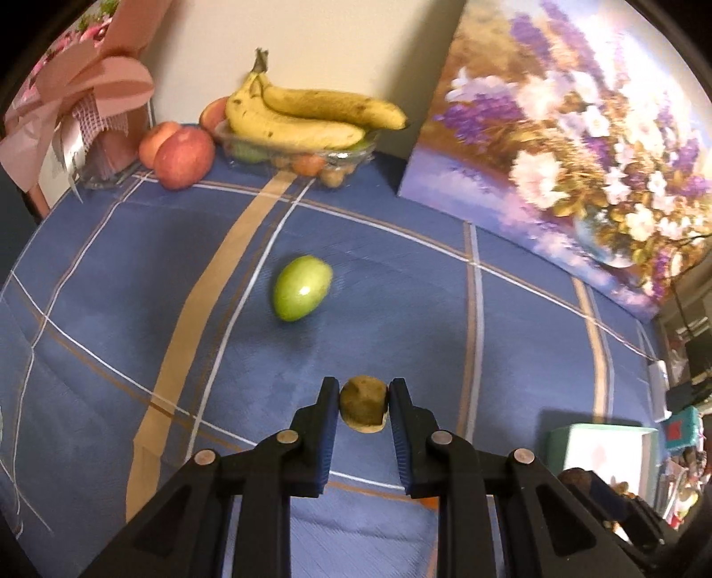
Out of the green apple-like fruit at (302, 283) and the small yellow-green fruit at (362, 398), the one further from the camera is the green apple-like fruit.
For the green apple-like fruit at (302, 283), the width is 1.4 inches.
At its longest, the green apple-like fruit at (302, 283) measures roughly 2.0 inches.
